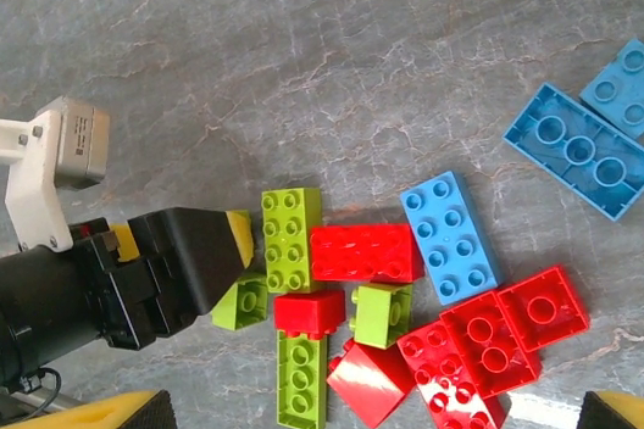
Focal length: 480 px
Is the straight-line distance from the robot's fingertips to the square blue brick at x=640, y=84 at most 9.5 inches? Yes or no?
yes
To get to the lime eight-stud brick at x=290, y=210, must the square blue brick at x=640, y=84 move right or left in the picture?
left
